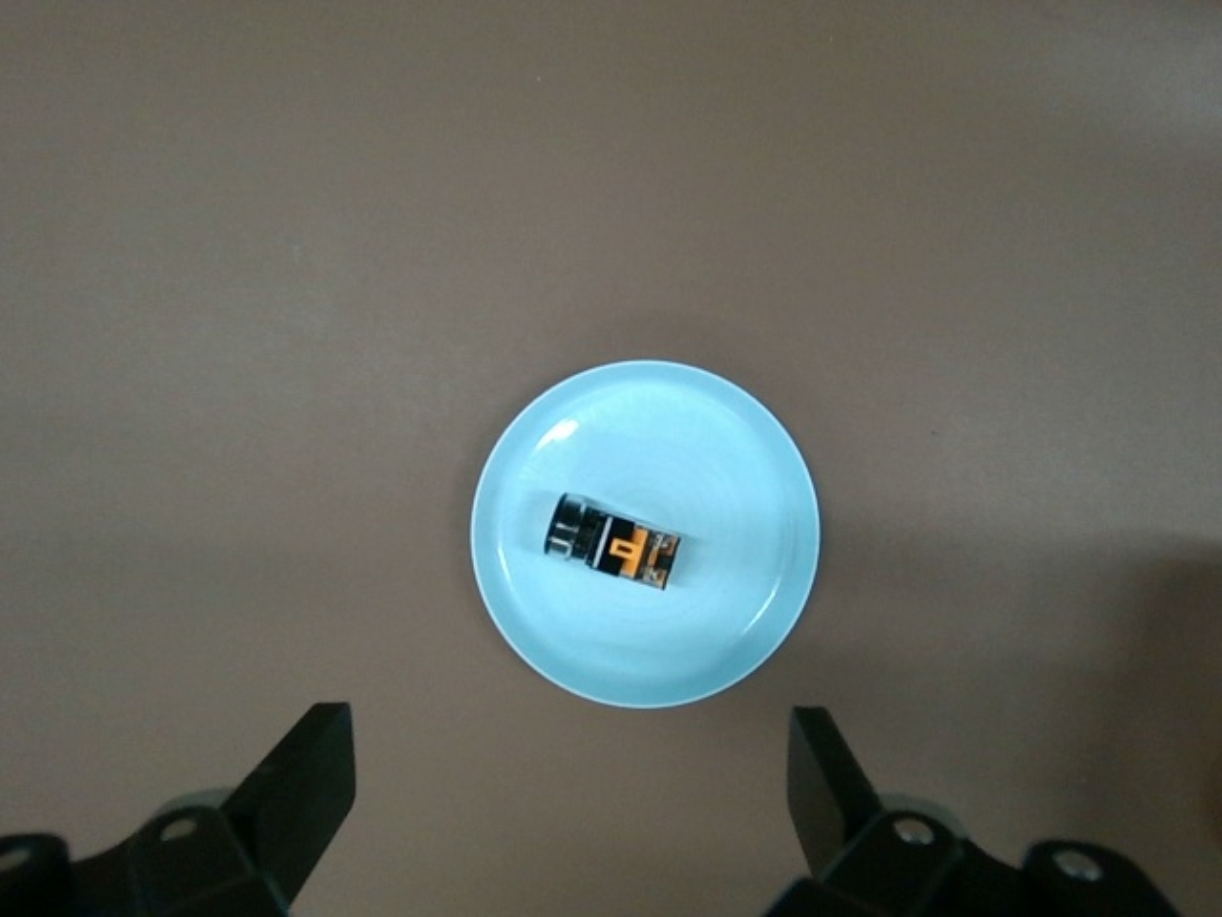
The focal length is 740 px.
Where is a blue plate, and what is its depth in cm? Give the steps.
Position in the image: (663, 444)
Edges: (472, 534), (818, 534)
Size in pixels = 818 − 472 = 346 px
Real size ≈ 18.5 cm
Depth = focal length × real size ÷ size in pixels = 740 × 18.5 ÷ 346 = 39.6 cm
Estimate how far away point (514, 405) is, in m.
0.41
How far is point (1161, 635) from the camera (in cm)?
41.4
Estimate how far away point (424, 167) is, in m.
0.41
